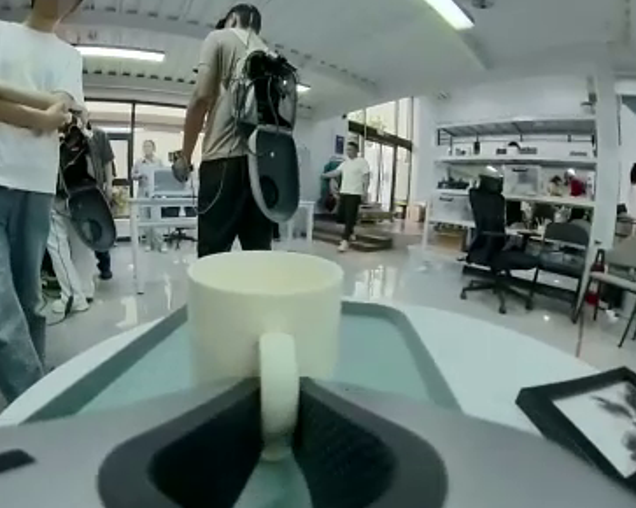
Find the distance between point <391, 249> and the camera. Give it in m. 4.686m
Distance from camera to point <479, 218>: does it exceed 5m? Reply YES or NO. NO
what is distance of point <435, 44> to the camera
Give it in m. 2.851m
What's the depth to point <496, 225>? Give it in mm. 2485mm
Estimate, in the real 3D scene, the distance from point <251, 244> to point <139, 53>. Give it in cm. 307.7cm
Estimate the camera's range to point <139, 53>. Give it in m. 2.244m
